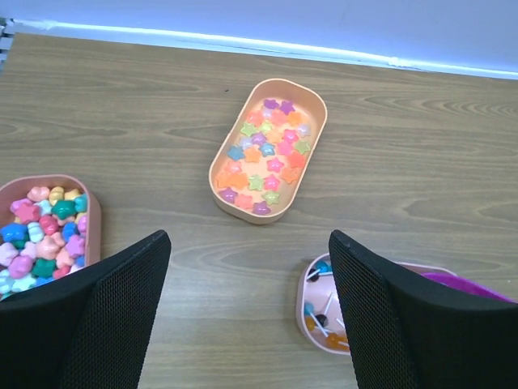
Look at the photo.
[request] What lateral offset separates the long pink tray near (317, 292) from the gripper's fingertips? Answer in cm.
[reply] Right 7.2 cm.
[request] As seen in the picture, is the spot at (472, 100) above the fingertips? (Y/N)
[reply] Y.
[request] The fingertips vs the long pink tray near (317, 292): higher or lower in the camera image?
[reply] Higher.
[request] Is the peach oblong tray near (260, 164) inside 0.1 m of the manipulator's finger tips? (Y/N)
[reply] N.
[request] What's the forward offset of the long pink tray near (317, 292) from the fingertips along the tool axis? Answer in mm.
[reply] Around 70 mm.
